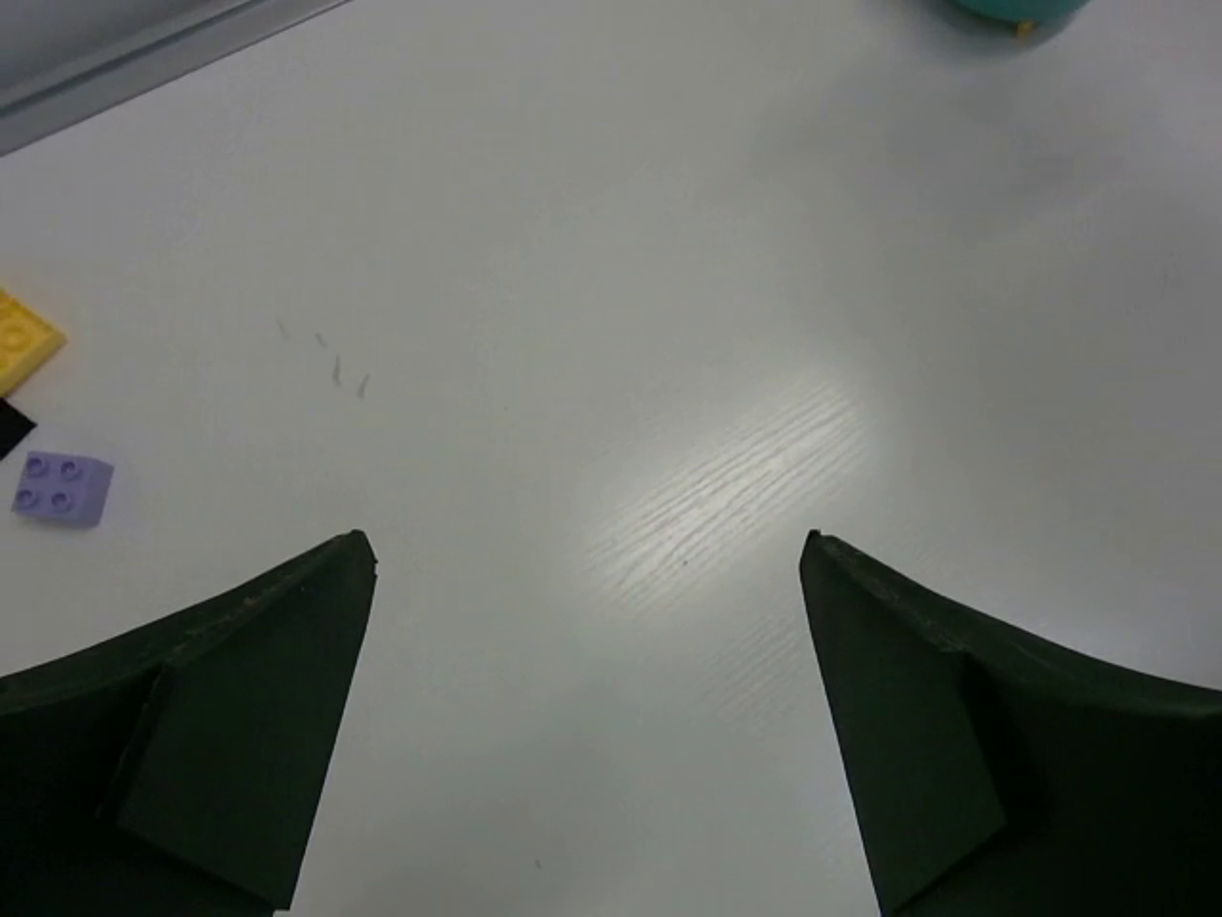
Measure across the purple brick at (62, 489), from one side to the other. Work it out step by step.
Actual size ~ 3.4 cm
Edges: (54, 524), (71, 456)
Apparent size = sqrt((71 - 54)**2 + (524 - 456)**2) = 70 px
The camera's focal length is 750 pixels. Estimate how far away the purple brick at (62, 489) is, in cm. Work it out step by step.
Distance from the camera = focal length * actual size / apparent size = 750 * 3.4 / 70 = 36.4 cm
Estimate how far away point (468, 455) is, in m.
0.404
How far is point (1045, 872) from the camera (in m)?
0.070
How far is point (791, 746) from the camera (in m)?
0.381
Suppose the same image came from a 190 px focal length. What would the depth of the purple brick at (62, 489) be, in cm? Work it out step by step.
Distance from the camera = focal length * actual size / apparent size = 190 * 3.4 / 70 = 9.2 cm
